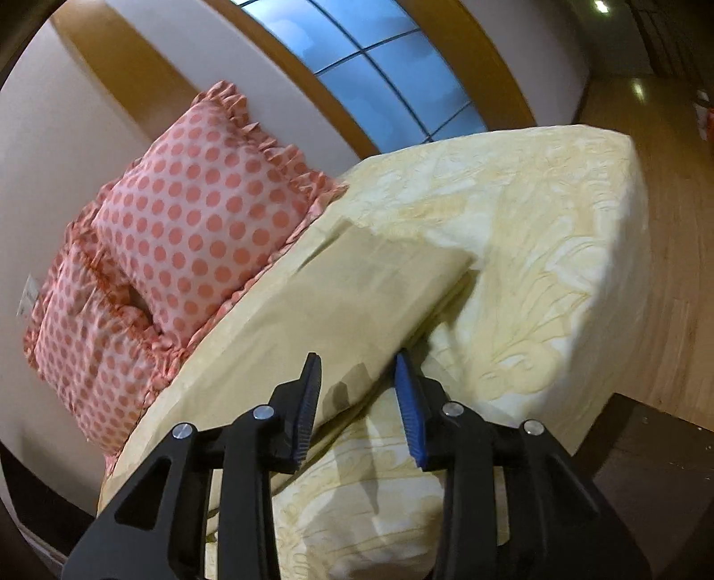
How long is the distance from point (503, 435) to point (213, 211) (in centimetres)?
46.6

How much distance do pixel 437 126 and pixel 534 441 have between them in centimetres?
140.5

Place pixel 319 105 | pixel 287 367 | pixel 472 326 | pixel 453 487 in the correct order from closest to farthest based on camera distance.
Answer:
pixel 453 487, pixel 472 326, pixel 287 367, pixel 319 105

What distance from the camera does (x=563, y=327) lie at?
8.3 centimetres

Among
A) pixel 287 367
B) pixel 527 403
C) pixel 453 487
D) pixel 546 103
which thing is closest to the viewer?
pixel 453 487

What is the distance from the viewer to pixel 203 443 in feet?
0.224

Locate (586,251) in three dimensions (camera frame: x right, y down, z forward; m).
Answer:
(0.106, -0.018, 0.092)

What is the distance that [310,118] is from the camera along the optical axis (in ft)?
1.960

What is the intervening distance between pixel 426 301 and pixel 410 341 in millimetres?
21

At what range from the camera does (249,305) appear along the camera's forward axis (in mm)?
349

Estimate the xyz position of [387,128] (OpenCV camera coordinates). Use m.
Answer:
(0.139, -0.704, 1.034)

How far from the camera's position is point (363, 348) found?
0.143 m

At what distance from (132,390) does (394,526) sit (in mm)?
614

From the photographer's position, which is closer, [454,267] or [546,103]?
[454,267]

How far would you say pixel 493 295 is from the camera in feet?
0.384

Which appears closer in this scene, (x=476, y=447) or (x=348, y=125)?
(x=476, y=447)

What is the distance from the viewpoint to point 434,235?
0.589 feet

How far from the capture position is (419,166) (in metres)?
0.296

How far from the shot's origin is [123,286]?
0.470 metres

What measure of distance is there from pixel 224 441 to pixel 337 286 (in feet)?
0.433

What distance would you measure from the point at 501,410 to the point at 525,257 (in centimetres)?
7.6

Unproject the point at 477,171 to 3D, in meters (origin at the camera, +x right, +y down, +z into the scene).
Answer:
(0.104, -0.102, 0.202)
